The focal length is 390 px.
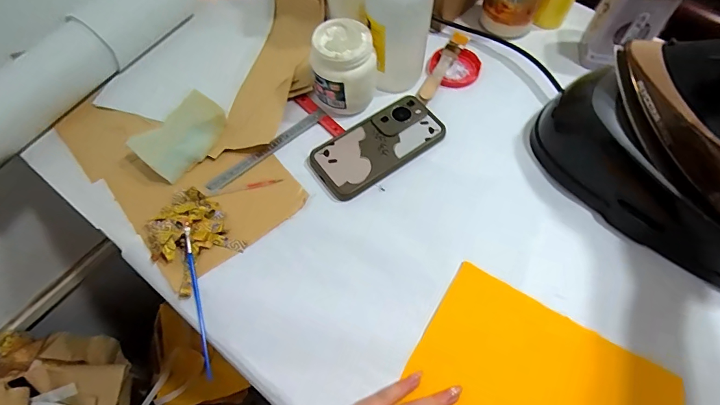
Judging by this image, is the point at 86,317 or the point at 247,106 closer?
the point at 247,106

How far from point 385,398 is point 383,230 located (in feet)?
0.562

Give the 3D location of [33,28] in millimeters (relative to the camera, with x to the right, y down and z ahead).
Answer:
(-352, -188, 449)

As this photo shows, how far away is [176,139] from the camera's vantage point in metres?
0.463

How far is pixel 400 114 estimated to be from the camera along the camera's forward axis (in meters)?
0.499

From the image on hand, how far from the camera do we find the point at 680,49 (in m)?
0.342

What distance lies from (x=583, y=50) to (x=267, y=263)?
519mm

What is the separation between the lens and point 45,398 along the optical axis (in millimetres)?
684

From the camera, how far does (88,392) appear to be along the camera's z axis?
68.3cm

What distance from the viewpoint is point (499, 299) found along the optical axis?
39.6cm

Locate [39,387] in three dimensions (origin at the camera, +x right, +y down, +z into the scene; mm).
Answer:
(-539, 313, 696)

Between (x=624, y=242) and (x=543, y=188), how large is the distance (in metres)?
0.102

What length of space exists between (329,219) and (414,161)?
125 millimetres

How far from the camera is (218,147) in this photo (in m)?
0.488

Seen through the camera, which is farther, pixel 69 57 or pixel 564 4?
pixel 564 4

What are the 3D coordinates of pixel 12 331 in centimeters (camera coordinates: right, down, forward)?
(-61.2, 22.8, 73.1)

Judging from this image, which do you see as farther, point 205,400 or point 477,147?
point 205,400

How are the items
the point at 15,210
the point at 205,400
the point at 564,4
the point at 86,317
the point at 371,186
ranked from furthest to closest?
1. the point at 86,317
2. the point at 205,400
3. the point at 15,210
4. the point at 564,4
5. the point at 371,186

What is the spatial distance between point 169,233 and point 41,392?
52.3 centimetres

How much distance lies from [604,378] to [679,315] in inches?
4.41

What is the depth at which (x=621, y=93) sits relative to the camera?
38.7 centimetres

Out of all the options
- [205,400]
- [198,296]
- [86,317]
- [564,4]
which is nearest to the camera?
[198,296]

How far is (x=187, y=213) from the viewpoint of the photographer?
44.0 centimetres
